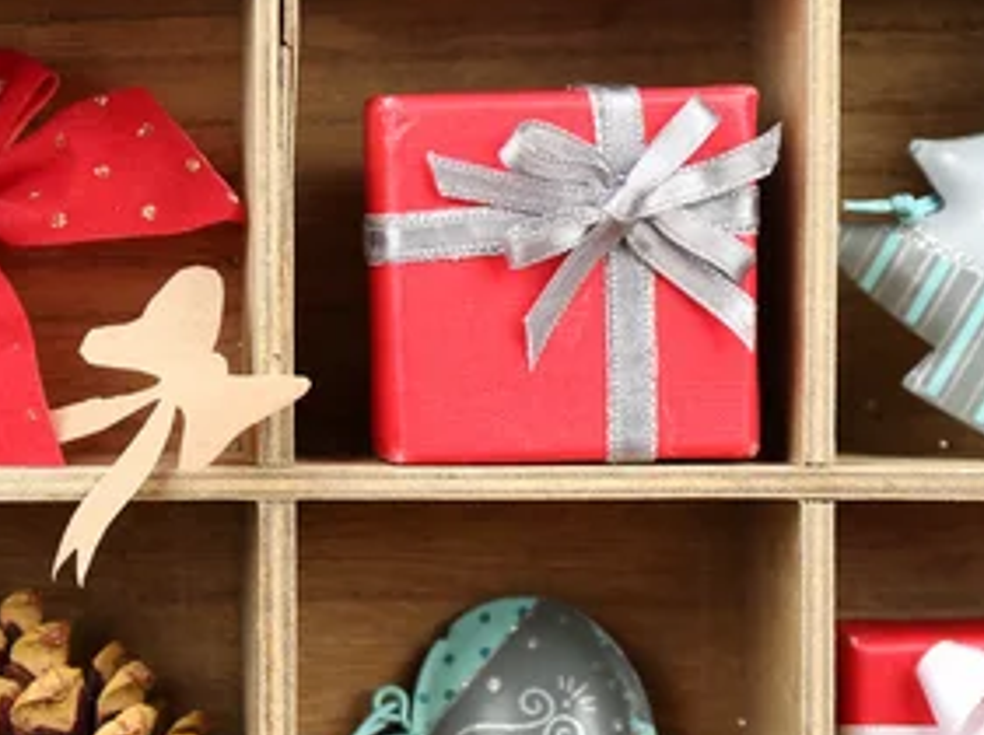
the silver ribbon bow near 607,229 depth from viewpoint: 69.4 centimetres
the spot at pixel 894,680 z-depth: 70.4 centimetres
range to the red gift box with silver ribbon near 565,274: 69.5 centimetres
